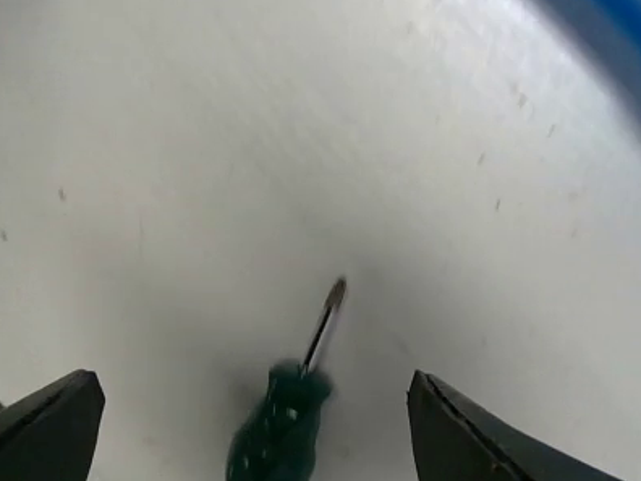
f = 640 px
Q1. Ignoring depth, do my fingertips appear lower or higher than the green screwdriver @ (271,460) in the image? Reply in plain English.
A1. In the image, the fingertips appear higher than the green screwdriver @ (271,460).

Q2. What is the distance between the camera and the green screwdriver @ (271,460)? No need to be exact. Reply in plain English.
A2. Depth: 240 mm.

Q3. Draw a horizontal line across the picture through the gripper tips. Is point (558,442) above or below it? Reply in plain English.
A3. Point (558,442) appears below the gripper tips in the picture.

